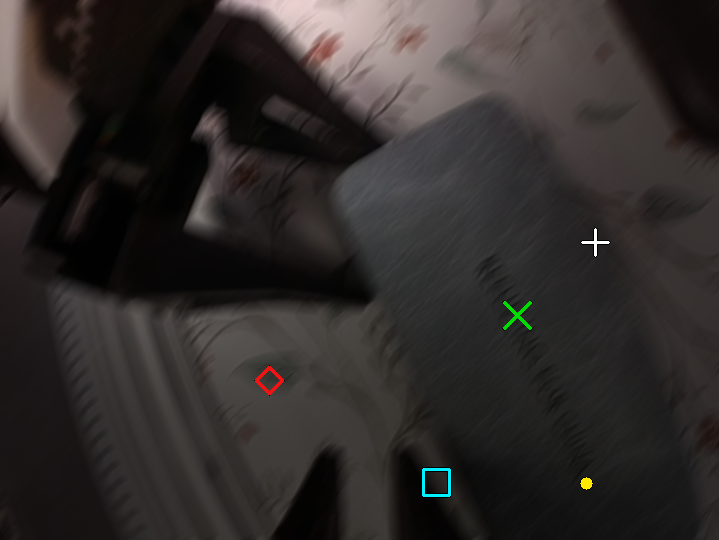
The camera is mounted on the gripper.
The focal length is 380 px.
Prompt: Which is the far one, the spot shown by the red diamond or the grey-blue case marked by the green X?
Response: spot shown by the red diamond

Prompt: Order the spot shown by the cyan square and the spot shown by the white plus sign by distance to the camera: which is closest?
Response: spot shown by the white plus sign

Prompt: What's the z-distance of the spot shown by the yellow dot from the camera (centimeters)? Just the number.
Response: 8.1

